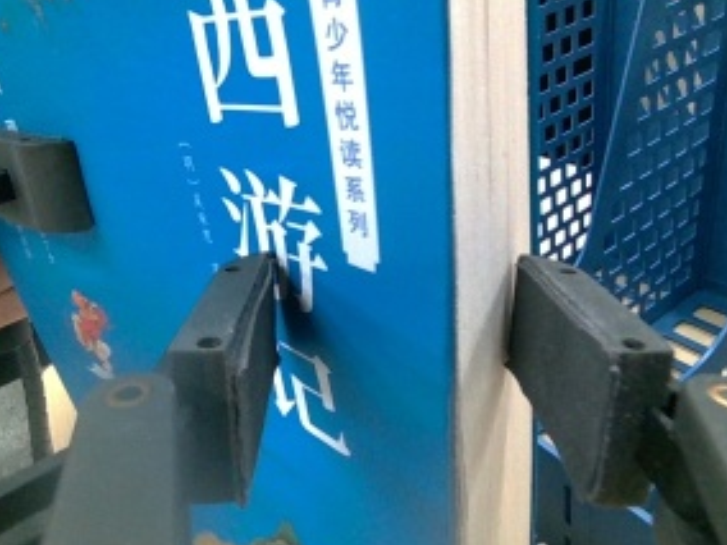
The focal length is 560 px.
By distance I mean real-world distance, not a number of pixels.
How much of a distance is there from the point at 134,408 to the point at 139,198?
0.07 meters

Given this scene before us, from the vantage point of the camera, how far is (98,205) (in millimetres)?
139

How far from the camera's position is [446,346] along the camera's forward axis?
76 millimetres

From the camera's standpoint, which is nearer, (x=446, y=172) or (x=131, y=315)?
(x=446, y=172)

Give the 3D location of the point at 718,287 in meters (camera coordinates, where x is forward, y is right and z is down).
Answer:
(0.415, 0.260, 0.011)

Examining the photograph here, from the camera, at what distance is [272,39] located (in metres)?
0.07

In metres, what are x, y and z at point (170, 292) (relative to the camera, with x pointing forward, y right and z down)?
(0.126, -0.044, 0.005)

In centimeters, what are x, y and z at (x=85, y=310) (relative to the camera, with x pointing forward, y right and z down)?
(17.5, -8.9, 1.2)

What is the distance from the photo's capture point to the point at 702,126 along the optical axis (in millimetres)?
356

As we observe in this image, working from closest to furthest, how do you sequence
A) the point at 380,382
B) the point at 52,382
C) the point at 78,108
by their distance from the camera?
the point at 380,382
the point at 78,108
the point at 52,382

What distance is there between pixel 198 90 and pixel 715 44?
35.6 cm

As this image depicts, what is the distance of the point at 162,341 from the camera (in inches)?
5.76

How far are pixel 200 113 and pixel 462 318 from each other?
5.1 centimetres

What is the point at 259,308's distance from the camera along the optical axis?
8.0 cm

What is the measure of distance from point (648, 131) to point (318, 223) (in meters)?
0.31

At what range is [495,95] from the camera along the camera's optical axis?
7.0cm

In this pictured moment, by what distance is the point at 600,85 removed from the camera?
0.41 m

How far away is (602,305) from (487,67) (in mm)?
36

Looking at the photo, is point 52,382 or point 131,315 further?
point 52,382

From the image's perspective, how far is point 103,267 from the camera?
150 mm

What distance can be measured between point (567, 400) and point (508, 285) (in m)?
0.02

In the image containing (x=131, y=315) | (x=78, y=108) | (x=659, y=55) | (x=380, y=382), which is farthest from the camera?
(x=659, y=55)

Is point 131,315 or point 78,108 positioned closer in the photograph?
point 78,108
